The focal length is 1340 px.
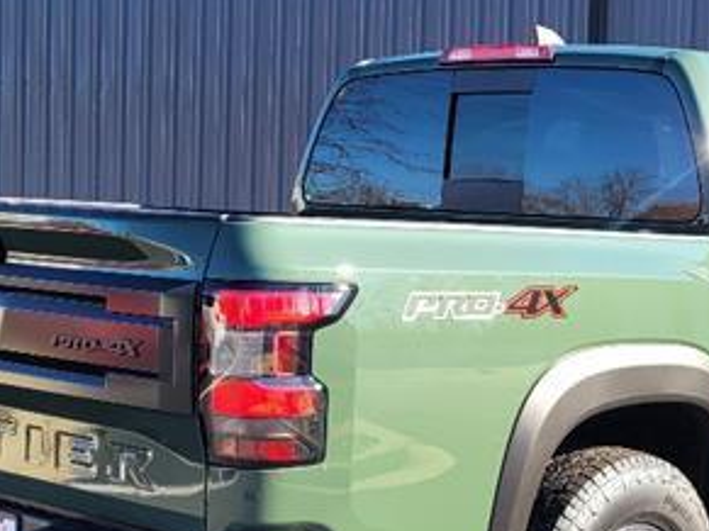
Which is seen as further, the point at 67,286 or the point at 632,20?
the point at 632,20

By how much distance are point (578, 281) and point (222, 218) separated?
0.94m

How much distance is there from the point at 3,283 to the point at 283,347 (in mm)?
797

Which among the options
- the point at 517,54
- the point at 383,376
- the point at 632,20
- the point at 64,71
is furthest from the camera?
the point at 64,71

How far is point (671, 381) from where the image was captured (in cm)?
338

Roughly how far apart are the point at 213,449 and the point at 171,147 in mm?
12932

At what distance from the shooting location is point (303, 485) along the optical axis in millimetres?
2708

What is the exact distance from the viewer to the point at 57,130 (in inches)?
632

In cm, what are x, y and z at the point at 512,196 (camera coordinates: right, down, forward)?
(50, -22, 417)

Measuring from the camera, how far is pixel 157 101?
15460 mm

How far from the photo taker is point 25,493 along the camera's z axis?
3.14 m

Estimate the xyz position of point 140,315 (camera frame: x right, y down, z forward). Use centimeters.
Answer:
(-43, 10, 280)

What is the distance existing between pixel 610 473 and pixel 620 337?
347 mm

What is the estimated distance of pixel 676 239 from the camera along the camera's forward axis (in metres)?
3.50

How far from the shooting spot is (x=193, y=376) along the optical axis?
8.91 ft

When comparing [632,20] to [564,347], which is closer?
[564,347]

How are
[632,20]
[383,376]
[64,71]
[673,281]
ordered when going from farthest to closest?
1. [64,71]
2. [632,20]
3. [673,281]
4. [383,376]

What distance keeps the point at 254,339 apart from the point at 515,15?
11.6 metres

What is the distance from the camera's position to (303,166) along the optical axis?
4869 mm

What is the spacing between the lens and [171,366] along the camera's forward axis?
2.73 m

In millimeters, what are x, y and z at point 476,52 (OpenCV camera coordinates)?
(401, -700, 4383)

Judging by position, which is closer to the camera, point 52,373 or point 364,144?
point 52,373

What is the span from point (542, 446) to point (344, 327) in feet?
2.15
